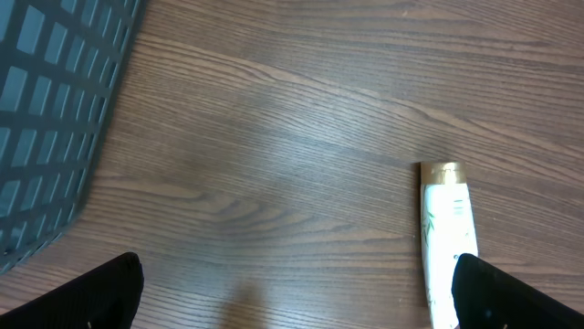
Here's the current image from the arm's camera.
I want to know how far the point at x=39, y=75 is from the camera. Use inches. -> 7 inches.
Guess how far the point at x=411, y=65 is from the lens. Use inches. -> 14 inches.
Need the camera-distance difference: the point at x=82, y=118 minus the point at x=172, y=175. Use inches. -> -3 inches.
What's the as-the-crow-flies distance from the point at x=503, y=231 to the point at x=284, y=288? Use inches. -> 11 inches.
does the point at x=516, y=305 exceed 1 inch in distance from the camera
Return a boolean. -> True
